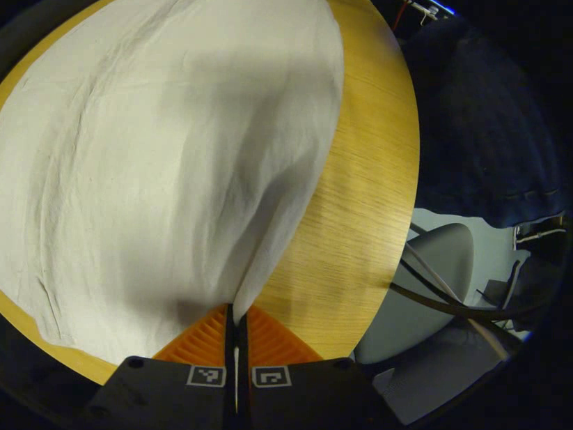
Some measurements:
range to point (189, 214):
4.5 inches.
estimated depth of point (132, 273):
4.4 inches.
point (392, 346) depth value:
23.0 inches.
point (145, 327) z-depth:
4.6 inches.
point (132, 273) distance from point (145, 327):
2.0 inches.
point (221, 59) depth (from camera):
4.2 inches.
